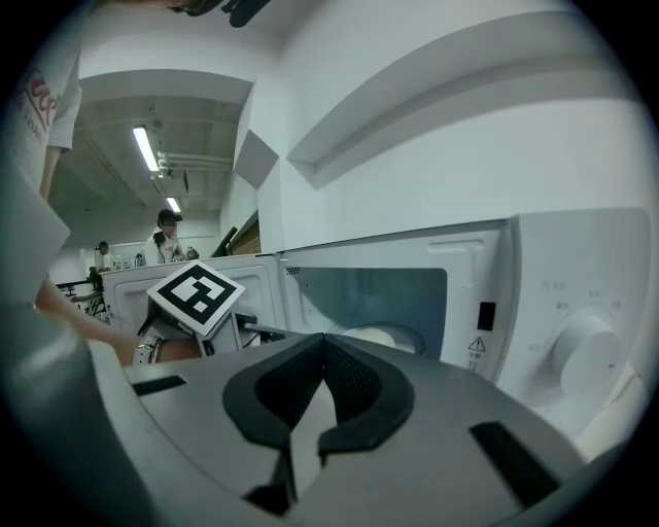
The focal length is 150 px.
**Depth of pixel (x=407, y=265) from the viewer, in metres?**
approximately 0.13m

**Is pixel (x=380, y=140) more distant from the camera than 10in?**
yep

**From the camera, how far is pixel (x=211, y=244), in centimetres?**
approximately 497cm

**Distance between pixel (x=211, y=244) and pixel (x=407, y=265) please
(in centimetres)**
approximately 657cm

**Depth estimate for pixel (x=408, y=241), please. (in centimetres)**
approximately 12cm

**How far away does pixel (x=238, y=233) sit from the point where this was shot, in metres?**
approximately 2.03m

